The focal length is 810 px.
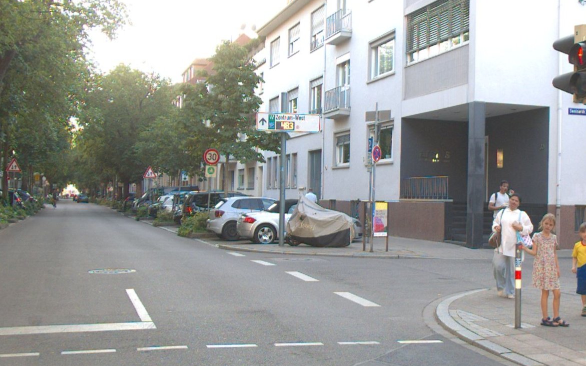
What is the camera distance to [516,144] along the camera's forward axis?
2538 cm

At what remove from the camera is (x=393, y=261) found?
1830cm

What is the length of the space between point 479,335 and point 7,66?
28.4 m

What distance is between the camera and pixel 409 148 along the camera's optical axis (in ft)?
92.2

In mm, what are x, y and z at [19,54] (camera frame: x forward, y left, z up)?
(32596, 10668, 4798)

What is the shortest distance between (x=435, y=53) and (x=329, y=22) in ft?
32.9

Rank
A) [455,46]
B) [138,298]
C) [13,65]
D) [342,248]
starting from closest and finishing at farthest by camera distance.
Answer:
1. [138,298]
2. [342,248]
3. [455,46]
4. [13,65]

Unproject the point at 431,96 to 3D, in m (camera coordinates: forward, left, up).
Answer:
(25.83, -4.47, 2.67)

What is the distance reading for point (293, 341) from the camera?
27.5 ft

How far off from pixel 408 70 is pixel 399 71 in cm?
65

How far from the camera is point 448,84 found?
24.9 meters

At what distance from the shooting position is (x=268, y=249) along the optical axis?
2184cm

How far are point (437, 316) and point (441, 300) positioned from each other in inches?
60.9

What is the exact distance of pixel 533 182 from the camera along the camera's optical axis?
2436 centimetres

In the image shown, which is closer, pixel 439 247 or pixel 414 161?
pixel 439 247

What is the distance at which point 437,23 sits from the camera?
25835 millimetres

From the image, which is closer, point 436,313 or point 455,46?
point 436,313

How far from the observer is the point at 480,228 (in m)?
23.0

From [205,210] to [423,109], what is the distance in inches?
407

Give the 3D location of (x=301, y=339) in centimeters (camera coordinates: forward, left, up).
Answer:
(855, -9, -158)

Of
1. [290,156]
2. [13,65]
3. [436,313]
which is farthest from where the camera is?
[290,156]

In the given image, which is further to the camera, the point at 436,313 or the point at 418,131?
the point at 418,131

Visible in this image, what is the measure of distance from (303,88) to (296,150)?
10.5 feet
